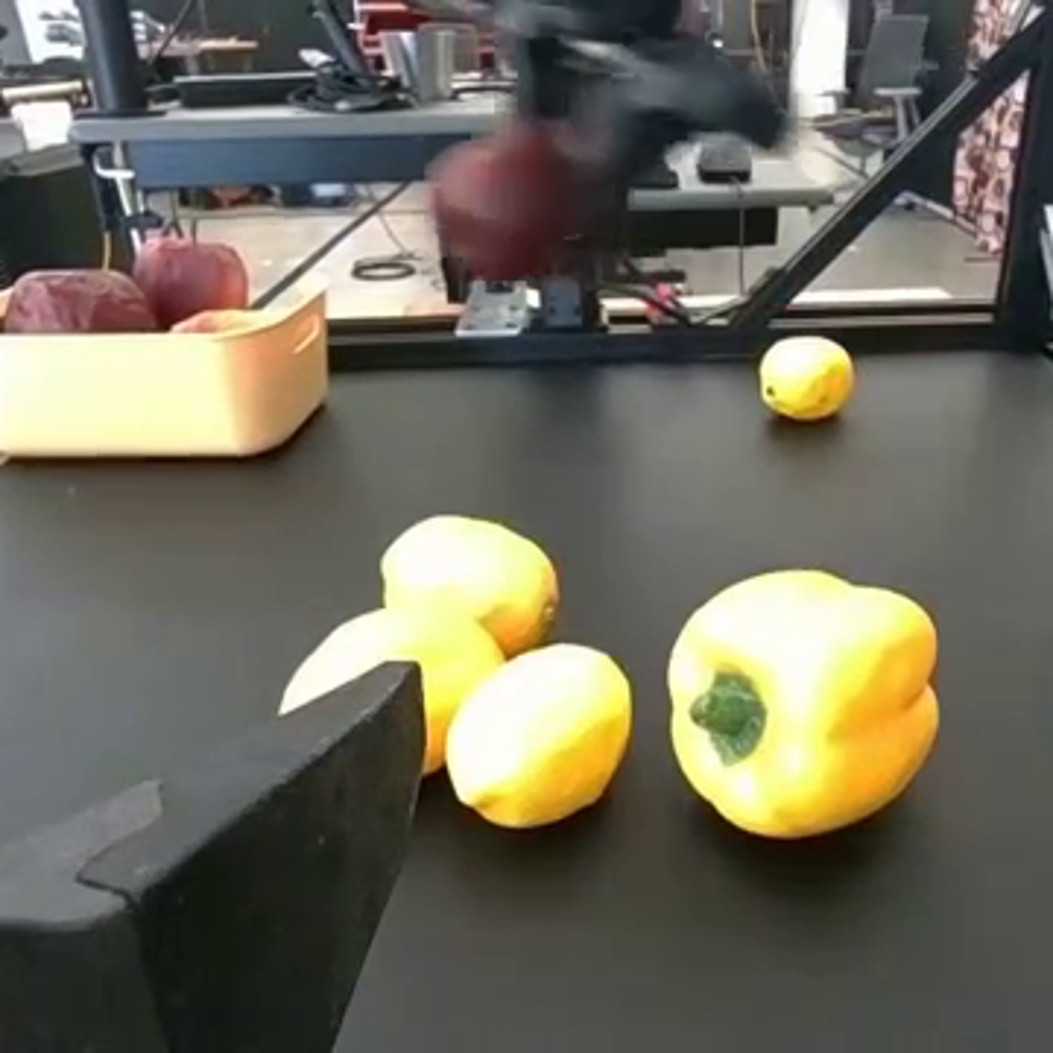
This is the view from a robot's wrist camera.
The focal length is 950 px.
If some code reports x(the yellow pepper located at (805, 656)) > x(the yellow lemon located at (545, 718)) for this photo, which way across the image, right or left, does its x-axis run?
Right.
In the picture, if the yellow lemon slid a little to the left, would the sideways gap between the yellow lemon and the yellow pepper located at (805, 656) widen?
Yes.
